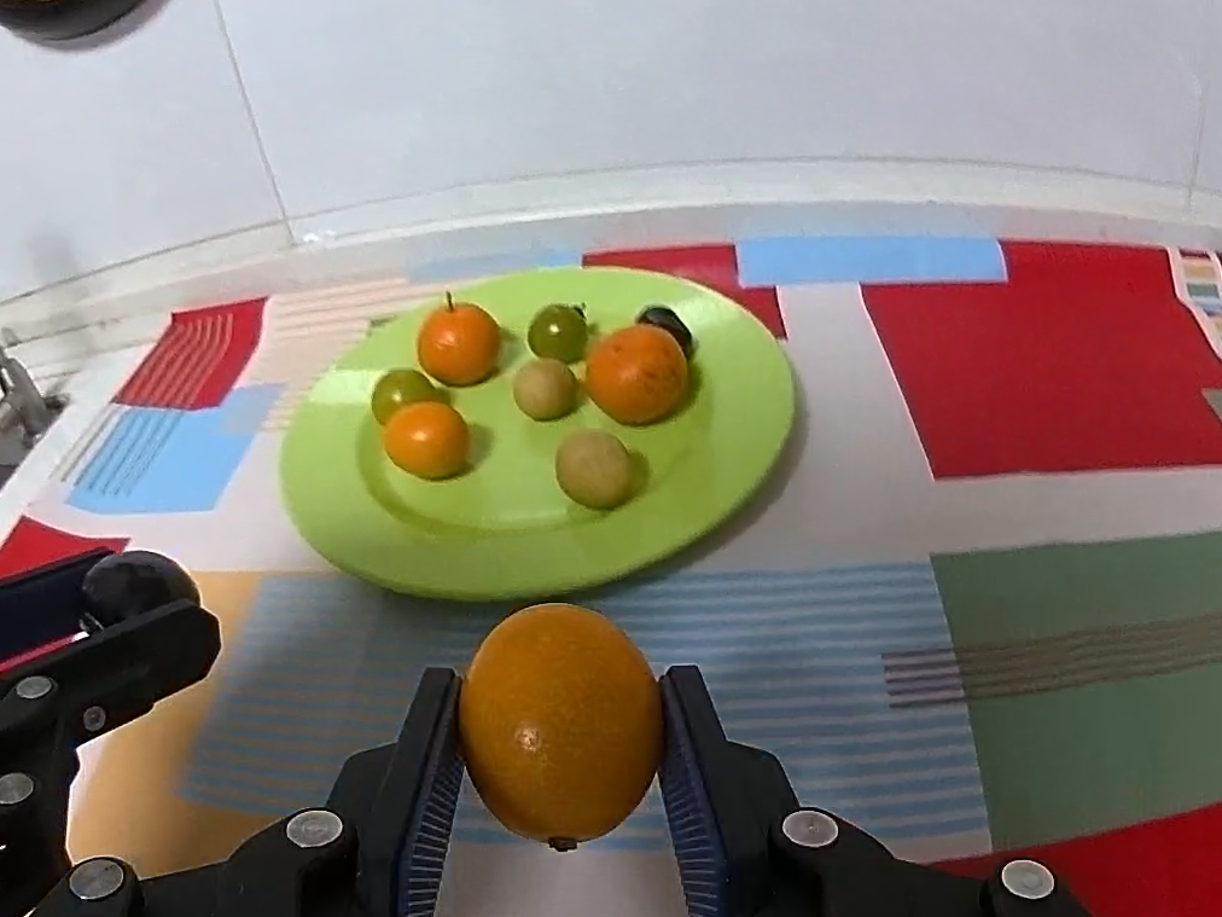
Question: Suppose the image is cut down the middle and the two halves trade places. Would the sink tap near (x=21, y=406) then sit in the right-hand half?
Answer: Yes

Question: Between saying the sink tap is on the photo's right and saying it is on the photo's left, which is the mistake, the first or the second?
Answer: The first

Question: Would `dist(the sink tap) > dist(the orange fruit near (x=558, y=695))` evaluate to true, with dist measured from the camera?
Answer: Yes

